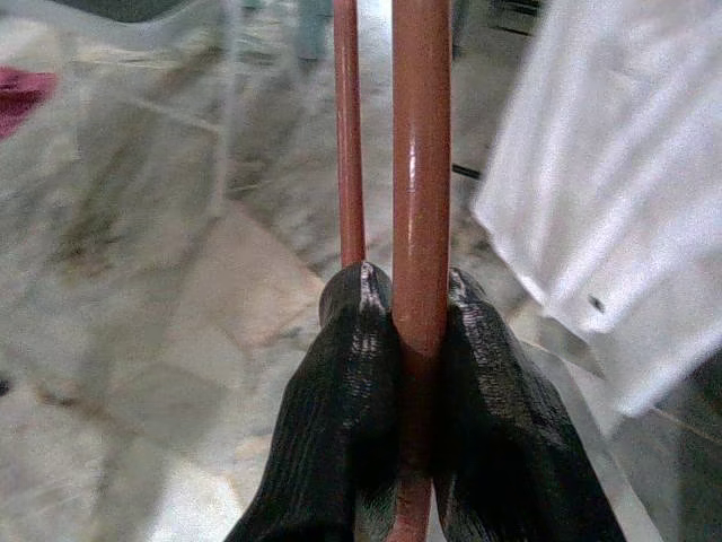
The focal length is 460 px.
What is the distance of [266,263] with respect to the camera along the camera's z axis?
95.8 centimetres

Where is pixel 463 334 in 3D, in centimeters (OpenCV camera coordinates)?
(1.5, 1.0, 6.8)

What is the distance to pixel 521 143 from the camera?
2.311ft

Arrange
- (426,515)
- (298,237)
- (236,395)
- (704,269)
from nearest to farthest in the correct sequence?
(426,515), (704,269), (236,395), (298,237)

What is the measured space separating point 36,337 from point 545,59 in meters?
0.983

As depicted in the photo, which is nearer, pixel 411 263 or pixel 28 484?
pixel 411 263

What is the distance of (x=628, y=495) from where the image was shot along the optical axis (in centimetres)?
78.1

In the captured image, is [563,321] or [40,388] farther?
[40,388]

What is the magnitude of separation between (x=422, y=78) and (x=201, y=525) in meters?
0.826

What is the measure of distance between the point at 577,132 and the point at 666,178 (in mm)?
136

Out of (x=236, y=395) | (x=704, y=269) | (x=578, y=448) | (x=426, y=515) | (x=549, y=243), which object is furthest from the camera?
(x=236, y=395)

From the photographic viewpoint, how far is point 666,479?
79.9 centimetres

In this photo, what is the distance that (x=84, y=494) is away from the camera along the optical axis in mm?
750

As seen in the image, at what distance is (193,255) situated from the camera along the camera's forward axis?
96.3 centimetres

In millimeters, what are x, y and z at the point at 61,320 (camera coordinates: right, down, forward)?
(-574, 104, 889)

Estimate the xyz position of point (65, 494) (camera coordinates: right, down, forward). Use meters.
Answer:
(-0.475, 0.368, 0.750)

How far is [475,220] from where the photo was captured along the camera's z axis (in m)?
1.043

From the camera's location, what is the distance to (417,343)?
0.228 ft

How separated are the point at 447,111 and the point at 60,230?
113.3 centimetres

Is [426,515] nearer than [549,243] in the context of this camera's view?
Yes

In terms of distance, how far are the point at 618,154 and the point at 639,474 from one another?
59.2 cm

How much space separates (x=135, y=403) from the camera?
820mm

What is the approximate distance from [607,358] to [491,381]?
2.374 feet
